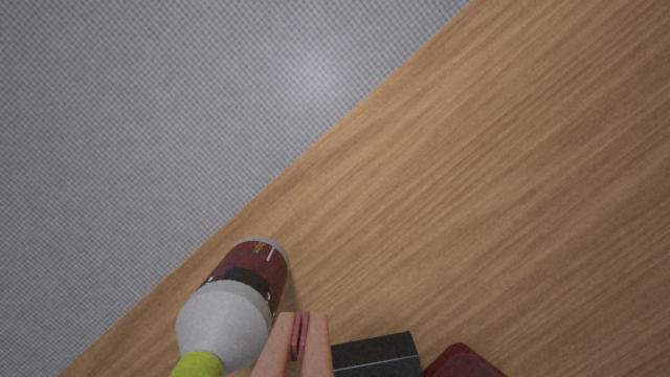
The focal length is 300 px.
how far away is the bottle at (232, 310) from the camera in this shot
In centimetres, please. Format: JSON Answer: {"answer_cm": 21.2}
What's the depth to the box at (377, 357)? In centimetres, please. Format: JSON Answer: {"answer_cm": 32.4}
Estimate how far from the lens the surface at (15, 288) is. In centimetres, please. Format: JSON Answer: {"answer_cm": 134.7}
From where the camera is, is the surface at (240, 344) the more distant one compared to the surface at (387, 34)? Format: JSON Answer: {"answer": false}
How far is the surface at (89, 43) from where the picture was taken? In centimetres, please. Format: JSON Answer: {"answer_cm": 112.9}
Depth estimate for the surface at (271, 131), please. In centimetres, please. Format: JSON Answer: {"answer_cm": 119.7}
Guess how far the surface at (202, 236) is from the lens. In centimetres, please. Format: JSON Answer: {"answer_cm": 129.2}
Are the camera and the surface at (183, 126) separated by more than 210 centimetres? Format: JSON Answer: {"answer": false}
